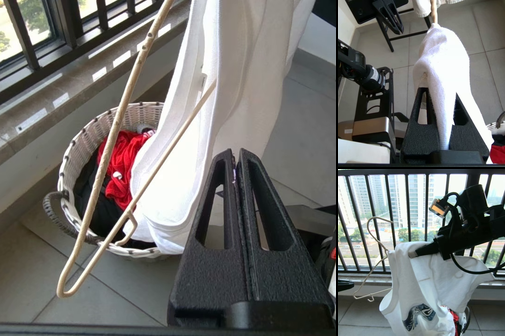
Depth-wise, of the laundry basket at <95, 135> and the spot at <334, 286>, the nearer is the spot at <334, 286>.
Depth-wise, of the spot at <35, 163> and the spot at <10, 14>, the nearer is the spot at <10, 14>.
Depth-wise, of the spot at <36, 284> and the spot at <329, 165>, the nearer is the spot at <36, 284>.
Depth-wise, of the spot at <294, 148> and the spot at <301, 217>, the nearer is the spot at <301, 217>.
